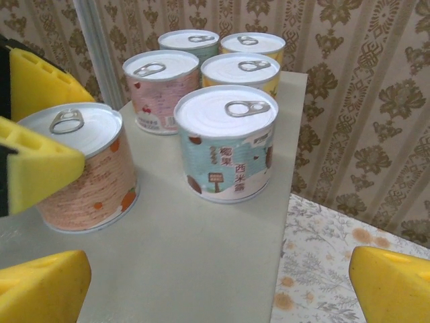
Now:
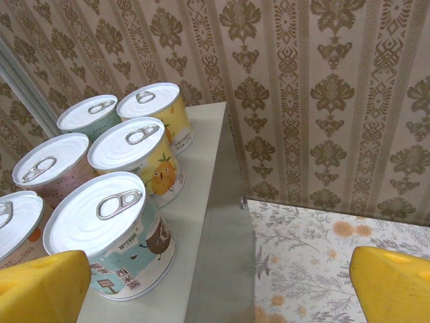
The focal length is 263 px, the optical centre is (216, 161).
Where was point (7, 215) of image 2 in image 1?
moved
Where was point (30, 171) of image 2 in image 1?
[140, 69]
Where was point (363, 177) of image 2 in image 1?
[398, 191]
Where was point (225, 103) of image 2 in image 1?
[307, 74]
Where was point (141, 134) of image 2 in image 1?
[253, 65]
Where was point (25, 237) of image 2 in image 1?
moved
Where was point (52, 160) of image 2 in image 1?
[161, 66]
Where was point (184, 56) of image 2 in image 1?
[266, 25]
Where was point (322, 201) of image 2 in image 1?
[347, 206]
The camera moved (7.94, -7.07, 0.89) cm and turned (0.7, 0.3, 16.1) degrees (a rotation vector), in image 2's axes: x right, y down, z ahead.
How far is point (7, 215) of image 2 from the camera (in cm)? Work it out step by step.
Same point in image 1: it moved, so can't triangulate
Depth ≈ 20.2 cm
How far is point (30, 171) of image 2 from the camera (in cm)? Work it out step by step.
Same point in image 1: (140, 69)
Lens distortion: small
With the camera's turn undone = (140, 69) rotated by (-0.7, -0.3, -16.1) degrees = (117, 97)
Parallax in x = 117 - 30 = 87 px
Pixels from centre = 117 - 216 = -99 px
Depth = (focal length * move right - pixels from centre * move ahead) / parallax = (263 * 7.94 - (-99) * 0.89) / 87 = (2088.22 - (-88.11)) / 87 = 2176.33 / 87 = 25.0 cm
